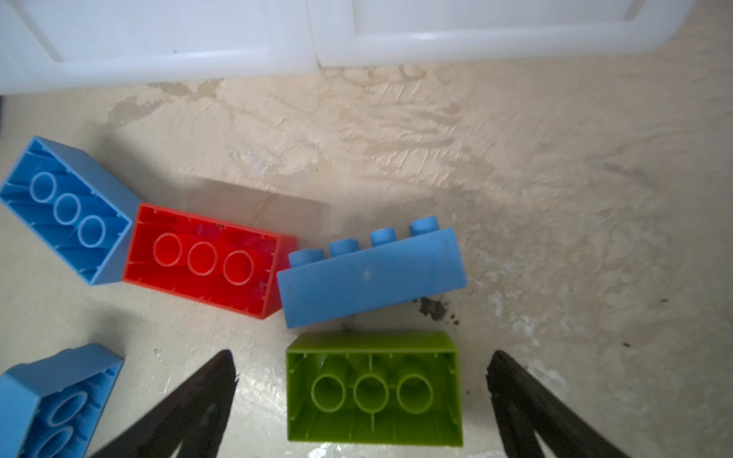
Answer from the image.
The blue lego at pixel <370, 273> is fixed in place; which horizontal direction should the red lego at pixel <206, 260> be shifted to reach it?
right
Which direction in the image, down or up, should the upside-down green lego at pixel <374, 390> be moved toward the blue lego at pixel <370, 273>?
up
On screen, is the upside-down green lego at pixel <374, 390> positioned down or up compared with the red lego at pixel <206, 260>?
down
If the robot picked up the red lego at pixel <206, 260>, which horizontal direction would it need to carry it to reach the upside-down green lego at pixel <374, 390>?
right
